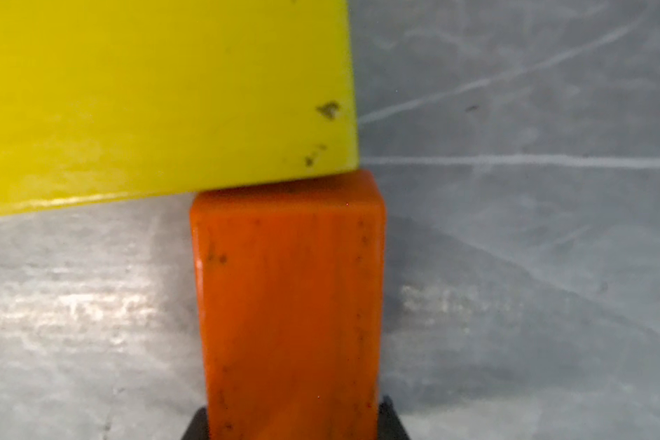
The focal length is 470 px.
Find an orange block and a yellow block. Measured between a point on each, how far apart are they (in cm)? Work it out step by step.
Orange block: at (286, 242), depth ≈ 7.0 cm
Yellow block: at (165, 78), depth ≈ 6.5 cm
Gap in the image plane ≈ 2.7 cm
Depth gap = 7.0 − 6.5 = 0.5 cm
Straight-line distance = √(gap in the image plane² + depth gap²) = √(2.7² + 0.5²) = 2.7 cm
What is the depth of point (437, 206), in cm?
8.8
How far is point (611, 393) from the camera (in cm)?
10.3
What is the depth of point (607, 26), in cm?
7.9
